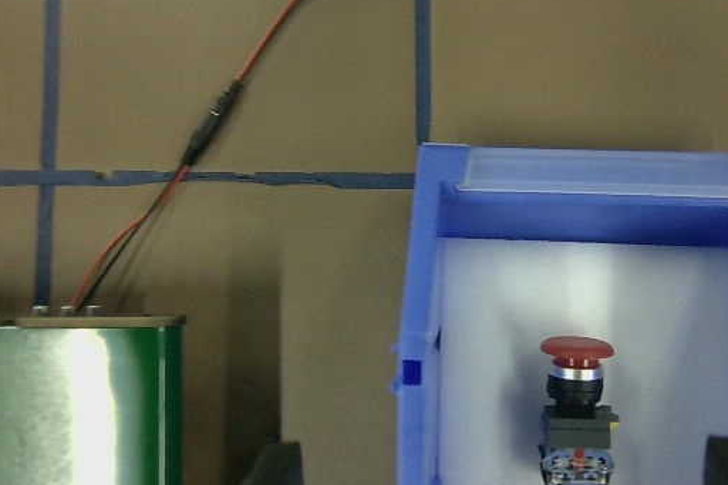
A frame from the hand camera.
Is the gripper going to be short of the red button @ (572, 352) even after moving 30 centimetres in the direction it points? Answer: No.
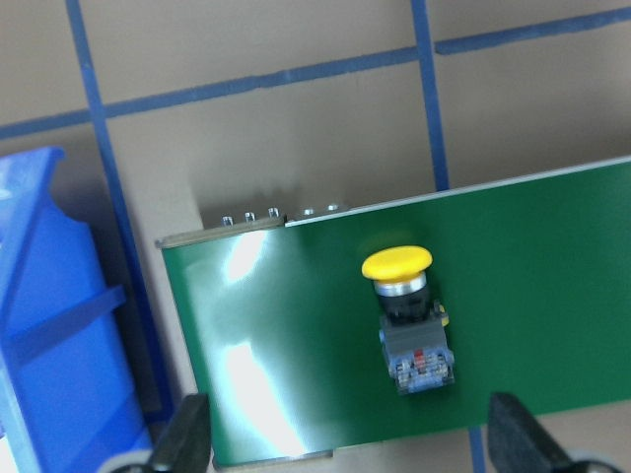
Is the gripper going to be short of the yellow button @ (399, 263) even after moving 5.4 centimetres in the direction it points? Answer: Yes.
